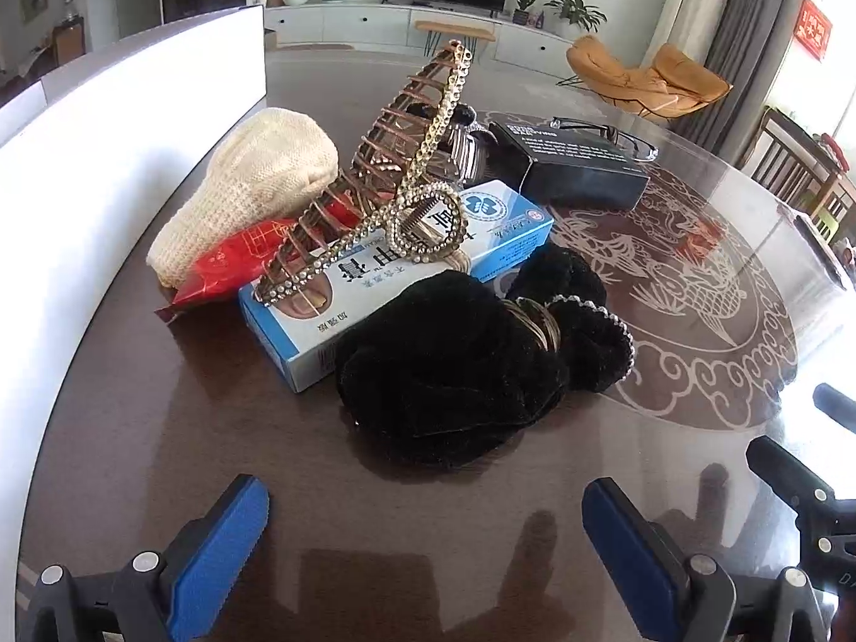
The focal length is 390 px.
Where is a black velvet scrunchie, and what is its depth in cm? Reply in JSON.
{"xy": [439, 373], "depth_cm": 11.7}
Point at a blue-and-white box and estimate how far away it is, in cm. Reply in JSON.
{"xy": [299, 331], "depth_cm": 12.7}
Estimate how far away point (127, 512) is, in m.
0.105
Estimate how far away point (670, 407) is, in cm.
15.7
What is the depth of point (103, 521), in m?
0.101
